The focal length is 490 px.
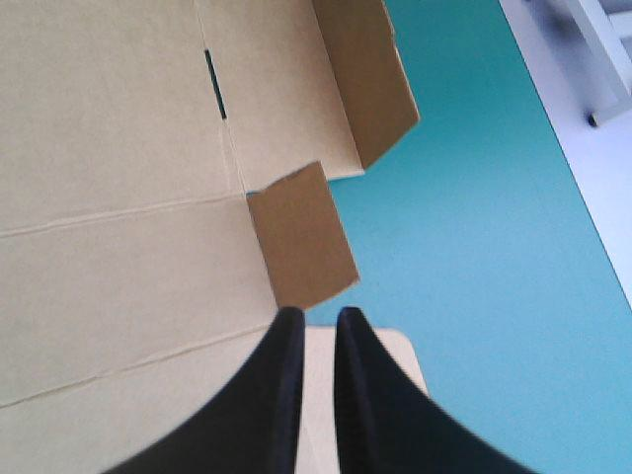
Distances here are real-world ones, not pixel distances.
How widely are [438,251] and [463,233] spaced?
0.033 meters

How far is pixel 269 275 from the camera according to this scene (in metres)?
0.350

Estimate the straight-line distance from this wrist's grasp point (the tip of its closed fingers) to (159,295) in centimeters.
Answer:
22.3

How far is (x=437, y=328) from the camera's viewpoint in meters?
0.394

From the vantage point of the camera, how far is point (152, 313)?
1.035ft

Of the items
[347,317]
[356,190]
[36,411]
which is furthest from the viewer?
[356,190]

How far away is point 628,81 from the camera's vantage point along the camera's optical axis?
923 millimetres

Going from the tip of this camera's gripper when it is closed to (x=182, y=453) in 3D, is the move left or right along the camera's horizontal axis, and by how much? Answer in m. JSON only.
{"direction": "left", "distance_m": 0.018}

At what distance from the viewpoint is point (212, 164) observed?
14.03 inches

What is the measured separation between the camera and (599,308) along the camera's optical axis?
0.464 metres

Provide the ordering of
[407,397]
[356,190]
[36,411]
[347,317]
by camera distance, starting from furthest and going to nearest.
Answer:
1. [356,190]
2. [36,411]
3. [347,317]
4. [407,397]

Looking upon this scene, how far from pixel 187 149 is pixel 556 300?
349mm

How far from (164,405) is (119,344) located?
47 mm

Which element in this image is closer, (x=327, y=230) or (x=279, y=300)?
(x=327, y=230)

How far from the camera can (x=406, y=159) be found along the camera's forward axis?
42.5 cm

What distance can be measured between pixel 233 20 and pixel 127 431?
1.004 ft

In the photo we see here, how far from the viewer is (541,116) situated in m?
0.503

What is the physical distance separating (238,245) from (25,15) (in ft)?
0.694

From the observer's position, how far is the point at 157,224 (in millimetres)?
330

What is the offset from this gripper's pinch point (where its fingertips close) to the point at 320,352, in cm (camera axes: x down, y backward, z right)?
(6.7, -22.9, 0.3)

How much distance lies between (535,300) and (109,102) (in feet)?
1.264

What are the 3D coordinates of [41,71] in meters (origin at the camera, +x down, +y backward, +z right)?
(-0.095, -0.328, -0.182)

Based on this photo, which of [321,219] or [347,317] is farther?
[321,219]

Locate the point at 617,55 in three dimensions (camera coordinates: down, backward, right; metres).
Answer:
(-0.299, -0.930, 0.572)

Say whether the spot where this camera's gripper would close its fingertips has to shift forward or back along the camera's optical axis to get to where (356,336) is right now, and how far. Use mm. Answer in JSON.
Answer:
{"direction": "back", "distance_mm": 21}

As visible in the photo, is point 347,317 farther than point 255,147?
No

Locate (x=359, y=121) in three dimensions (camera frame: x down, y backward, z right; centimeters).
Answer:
(-7.5, -39.8, 3.7)
